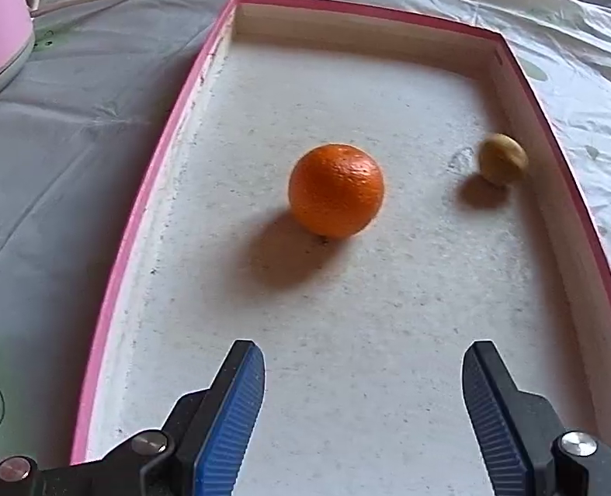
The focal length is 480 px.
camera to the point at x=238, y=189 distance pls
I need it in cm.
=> 21.8 centimeters
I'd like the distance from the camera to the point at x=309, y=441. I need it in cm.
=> 15.3 centimeters
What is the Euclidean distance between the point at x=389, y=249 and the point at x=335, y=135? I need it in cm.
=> 7.6 centimeters
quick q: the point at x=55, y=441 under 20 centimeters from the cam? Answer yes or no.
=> yes
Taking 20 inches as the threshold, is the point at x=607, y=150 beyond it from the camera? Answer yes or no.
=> no
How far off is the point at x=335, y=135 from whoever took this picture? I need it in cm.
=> 24.7 centimeters
